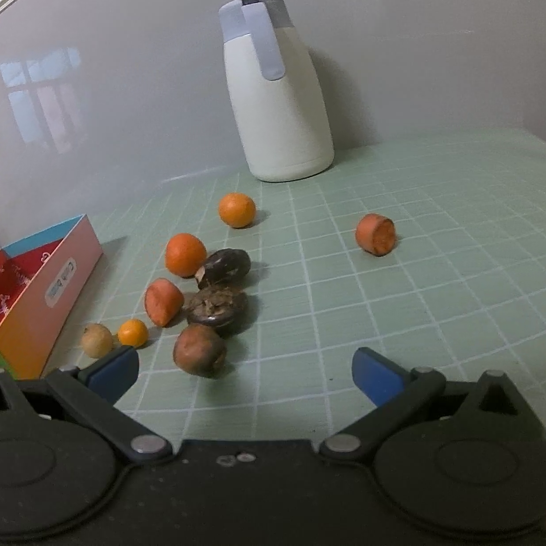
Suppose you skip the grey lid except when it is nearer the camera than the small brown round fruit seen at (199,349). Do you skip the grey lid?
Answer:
yes
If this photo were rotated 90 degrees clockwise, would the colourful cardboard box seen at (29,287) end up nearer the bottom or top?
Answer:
top
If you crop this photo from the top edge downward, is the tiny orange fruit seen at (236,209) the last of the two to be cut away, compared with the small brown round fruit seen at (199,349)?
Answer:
no
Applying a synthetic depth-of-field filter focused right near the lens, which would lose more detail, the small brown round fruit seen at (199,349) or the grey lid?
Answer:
the grey lid
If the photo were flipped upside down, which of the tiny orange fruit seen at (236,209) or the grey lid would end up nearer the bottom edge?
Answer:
the grey lid
